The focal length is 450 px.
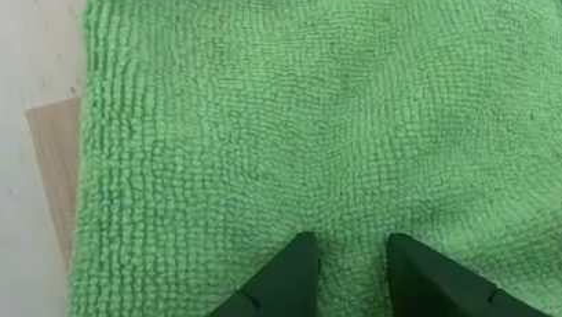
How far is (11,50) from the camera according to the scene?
0.129 m

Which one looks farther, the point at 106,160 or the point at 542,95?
the point at 542,95

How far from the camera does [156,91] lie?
12.2 cm

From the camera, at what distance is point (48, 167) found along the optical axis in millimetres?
116

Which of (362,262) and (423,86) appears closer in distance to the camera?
(362,262)

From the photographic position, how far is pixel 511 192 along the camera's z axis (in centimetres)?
11.9

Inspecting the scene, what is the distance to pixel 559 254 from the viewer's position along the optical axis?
0.351 ft

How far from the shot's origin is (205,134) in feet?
0.394

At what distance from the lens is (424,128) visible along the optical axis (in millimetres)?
128

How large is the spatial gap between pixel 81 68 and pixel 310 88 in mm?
65

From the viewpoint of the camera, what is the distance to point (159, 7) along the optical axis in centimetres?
13.4

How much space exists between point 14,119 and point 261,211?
6.8cm

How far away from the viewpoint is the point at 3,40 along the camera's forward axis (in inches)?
5.14

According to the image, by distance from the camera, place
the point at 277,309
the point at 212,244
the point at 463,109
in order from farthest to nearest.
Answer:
the point at 463,109, the point at 212,244, the point at 277,309

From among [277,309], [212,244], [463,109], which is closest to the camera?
[277,309]

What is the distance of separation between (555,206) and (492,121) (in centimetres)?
3.2

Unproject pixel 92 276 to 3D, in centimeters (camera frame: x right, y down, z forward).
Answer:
(-4.1, 2.6, 9.9)

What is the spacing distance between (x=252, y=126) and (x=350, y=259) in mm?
45

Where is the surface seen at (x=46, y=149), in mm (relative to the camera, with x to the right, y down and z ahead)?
(-60, -2, 118)

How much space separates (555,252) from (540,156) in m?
0.031

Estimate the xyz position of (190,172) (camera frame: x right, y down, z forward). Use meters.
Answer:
(-0.022, 0.004, 0.114)

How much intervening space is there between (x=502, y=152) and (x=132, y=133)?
0.103 metres

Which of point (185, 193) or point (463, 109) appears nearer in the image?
point (185, 193)
